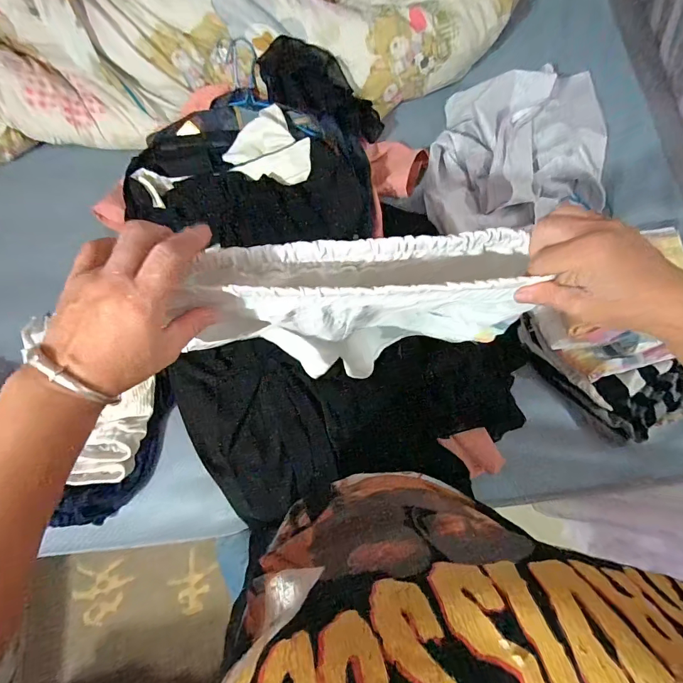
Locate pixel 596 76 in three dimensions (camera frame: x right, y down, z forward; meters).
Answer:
(0.565, -0.588, 0.878)

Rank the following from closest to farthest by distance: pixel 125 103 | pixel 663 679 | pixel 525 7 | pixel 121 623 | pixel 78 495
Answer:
pixel 663 679
pixel 78 495
pixel 125 103
pixel 525 7
pixel 121 623

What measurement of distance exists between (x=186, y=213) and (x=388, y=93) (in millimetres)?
465

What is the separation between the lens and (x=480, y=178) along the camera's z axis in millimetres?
778

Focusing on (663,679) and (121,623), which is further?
(121,623)

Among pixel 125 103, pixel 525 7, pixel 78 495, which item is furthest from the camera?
pixel 525 7

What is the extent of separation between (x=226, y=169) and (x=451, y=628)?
0.768 metres

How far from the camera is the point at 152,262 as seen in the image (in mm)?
248

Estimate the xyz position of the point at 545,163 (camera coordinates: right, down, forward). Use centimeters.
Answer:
(41.0, -35.8, 79.7)

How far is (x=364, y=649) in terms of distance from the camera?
161 mm

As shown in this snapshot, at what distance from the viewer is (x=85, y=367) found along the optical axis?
0.813 ft

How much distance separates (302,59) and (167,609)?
1378 millimetres

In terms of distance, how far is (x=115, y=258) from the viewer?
248mm

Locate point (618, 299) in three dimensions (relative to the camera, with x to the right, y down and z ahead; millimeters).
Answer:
(197, -30, 282)

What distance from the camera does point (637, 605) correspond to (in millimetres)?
172

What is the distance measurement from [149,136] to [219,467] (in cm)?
64.5

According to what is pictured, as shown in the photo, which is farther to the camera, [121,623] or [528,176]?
[121,623]

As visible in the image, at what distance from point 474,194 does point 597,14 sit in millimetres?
648

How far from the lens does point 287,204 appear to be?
73.6 cm

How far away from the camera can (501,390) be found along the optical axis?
2.235ft

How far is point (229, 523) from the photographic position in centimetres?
68.0

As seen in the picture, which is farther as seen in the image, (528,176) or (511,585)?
(528,176)

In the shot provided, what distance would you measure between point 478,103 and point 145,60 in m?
0.622
